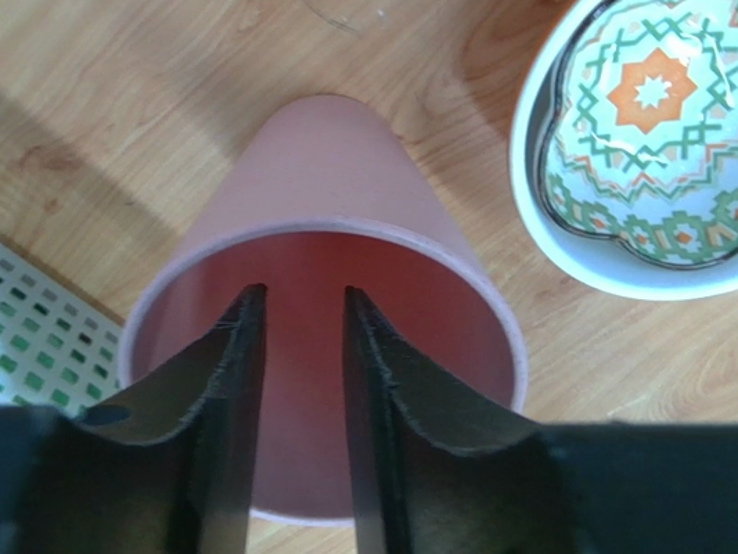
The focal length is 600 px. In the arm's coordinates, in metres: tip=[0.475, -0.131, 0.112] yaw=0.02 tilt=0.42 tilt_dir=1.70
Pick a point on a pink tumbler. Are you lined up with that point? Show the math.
Pink tumbler: at (333, 180)
Where the gripper would land: (319, 161)
Error right in the image ≈ 0.007 m
Error up in the image ≈ 0.036 m (measured parallel to the ground, though from here the point appears below the landing spot)
Image right, in the arm's axes = (cos(yaw), sin(yaw)) = (cos(0.02), sin(0.02)) = (1.000, 0.020)
Image up, in the arm's axes = (-sin(yaw), cos(yaw)) = (-0.020, 1.000)
Move = error right * image right + error up * image up = 0.007 * (1.000, 0.020) + 0.036 * (-0.020, 1.000) = (0.006, 0.036) m
Target = tip + move = (0.475, -0.131) + (0.006, 0.036) = (0.481, -0.095) m
Distance to move = sqrt(0.006^2 + 0.036^2) = 0.036 m
Lined up (within 0.02 m)? 0.036 >= 0.02, so no
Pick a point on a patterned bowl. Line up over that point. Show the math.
Patterned bowl: at (698, 111)
Where the gripper would land: (319, 161)
Error right in the image ≈ 0.134 m
Error up in the image ≈ 0.028 m
Image right, in the arm's axes = (cos(yaw), sin(yaw)) = (cos(0.02), sin(0.02)) = (1.000, 0.020)
Image up, in the arm's axes = (-sin(yaw), cos(yaw)) = (-0.020, 1.000)
Move = error right * image right + error up * image up = 0.134 * (1.000, 0.020) + 0.028 * (-0.020, 1.000) = (0.133, 0.031) m
Target = tip + move = (0.475, -0.131) + (0.133, 0.031) = (0.608, -0.100) m
Distance to move = sqrt(0.133^2 + 0.031^2) = 0.137 m
Lined up already (within 0.02 m)? 0.137 >= 0.02, so no
